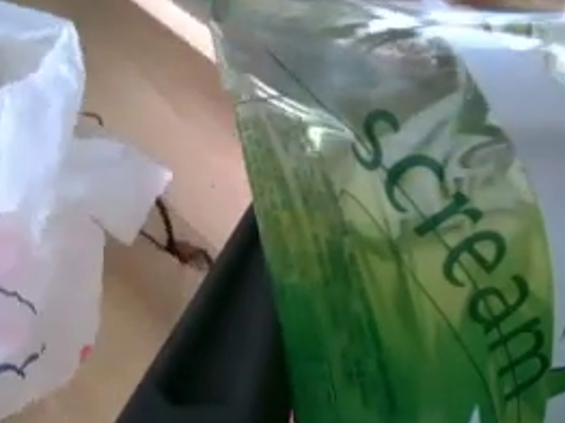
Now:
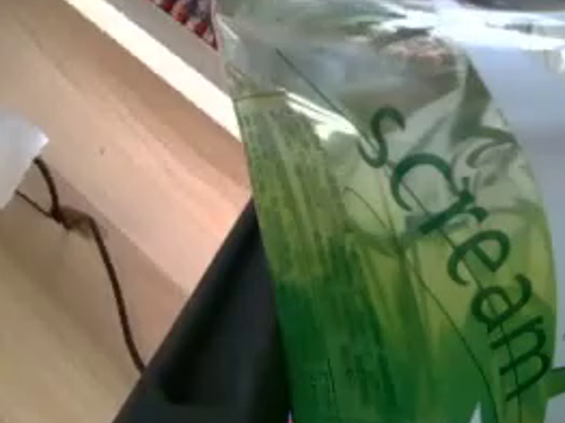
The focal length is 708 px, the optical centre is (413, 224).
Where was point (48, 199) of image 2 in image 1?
[164, 234]
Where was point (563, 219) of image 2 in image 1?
moved
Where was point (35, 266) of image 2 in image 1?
[156, 301]
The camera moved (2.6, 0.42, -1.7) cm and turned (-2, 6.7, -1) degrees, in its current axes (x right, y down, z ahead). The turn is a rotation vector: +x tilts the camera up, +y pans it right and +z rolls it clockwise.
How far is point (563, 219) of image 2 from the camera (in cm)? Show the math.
In image 1: it moved, so can't triangulate
Depth by eye ≈ 7.2 cm
